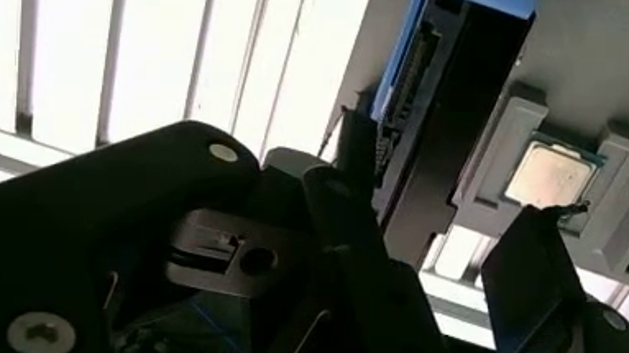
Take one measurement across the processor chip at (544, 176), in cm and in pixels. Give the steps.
Physical size ≈ 3.2 cm
Opposite edges: (519, 164), (581, 194)
Size in the image = √((581 - 519)² + (194 - 164)²) = 69 px
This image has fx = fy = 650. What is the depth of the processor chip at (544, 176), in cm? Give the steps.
Depth = focal length · physical size / size in the image = 650 · 3.2 / 69 = 30.1 cm
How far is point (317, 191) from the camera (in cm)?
11.1
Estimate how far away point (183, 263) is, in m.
0.103
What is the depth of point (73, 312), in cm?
6.9
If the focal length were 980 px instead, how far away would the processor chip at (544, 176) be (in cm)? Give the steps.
Depth = focal length · physical size / size in the image = 980 · 3.2 / 69 = 45.4 cm
